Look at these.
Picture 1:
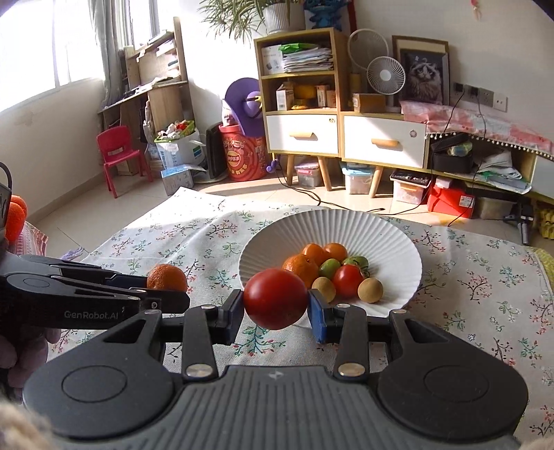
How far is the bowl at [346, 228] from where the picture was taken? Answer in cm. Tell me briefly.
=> Close to 33.8 cm.
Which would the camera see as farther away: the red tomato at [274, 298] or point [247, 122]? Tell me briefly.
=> Point [247, 122] is further away.
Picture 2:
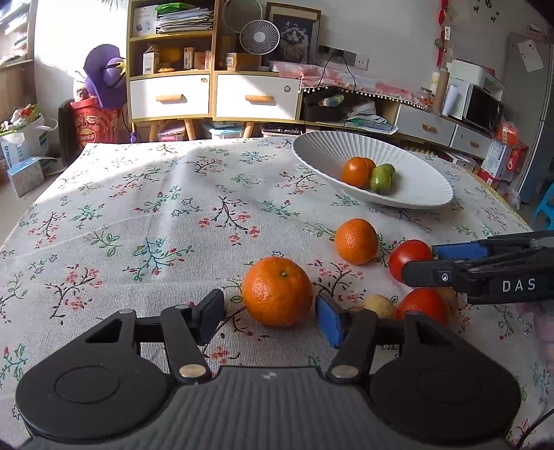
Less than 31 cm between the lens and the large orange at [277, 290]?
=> Yep.
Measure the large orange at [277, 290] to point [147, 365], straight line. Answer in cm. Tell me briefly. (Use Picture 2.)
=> approx 8.5 cm
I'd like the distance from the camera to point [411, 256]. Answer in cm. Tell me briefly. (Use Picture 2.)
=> Looks like 16.9 cm.
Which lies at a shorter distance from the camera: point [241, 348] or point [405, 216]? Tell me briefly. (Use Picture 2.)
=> Point [241, 348] is closer to the camera.
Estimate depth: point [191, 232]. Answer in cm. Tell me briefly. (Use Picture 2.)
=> The depth is 20.5 cm.
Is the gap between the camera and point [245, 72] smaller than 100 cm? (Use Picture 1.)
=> Nope.
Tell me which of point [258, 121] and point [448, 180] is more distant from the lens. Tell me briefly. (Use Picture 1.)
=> Point [258, 121] is deeper.
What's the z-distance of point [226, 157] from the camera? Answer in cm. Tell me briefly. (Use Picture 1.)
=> Approximately 142.6 cm.
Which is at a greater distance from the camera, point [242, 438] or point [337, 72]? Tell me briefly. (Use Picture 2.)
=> Point [337, 72] is further away.
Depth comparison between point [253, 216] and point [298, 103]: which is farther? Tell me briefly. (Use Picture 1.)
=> That would be point [298, 103].
